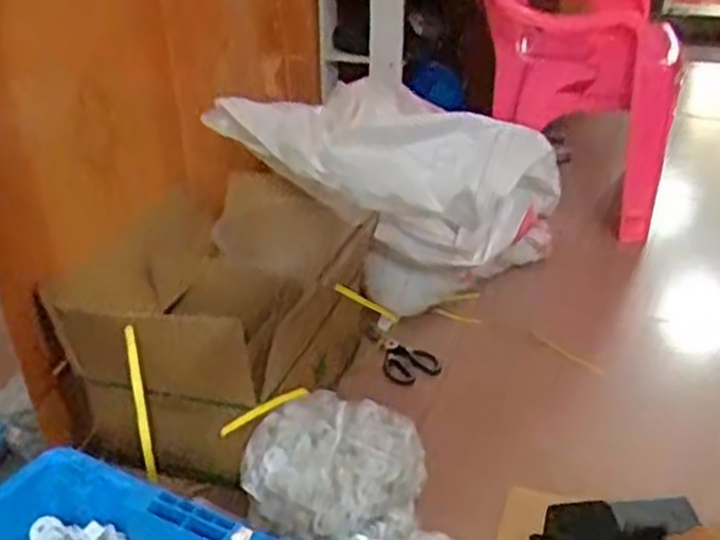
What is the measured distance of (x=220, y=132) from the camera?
4.103 feet

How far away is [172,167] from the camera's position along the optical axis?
3.983 feet

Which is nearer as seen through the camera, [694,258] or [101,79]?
[101,79]

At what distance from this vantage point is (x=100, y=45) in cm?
119.5

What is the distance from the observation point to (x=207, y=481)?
1173 mm

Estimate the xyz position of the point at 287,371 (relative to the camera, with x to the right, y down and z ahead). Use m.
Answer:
(-0.113, 0.158, 1.298)

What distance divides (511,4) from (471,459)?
0.80m

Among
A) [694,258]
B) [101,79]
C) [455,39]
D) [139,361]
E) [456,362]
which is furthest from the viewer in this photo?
[694,258]

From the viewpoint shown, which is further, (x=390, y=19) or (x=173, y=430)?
(x=390, y=19)

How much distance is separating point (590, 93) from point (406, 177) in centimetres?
63.0

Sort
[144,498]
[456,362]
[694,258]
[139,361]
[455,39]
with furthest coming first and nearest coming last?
[694,258]
[455,39]
[456,362]
[139,361]
[144,498]

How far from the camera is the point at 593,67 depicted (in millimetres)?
1518

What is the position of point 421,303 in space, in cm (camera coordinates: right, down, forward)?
(11.7, 6.3, 156.7)

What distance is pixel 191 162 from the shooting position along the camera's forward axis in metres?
1.25

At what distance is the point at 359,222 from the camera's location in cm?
130.7

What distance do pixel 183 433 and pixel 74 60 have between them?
22.17 inches

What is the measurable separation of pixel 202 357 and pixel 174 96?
412 millimetres

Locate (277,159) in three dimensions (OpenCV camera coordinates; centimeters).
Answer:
(-12.2, -16.4, 124.2)

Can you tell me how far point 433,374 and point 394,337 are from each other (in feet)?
0.31

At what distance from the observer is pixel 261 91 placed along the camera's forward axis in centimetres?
176.9

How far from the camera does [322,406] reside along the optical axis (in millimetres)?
1074

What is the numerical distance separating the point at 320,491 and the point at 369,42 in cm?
100.3
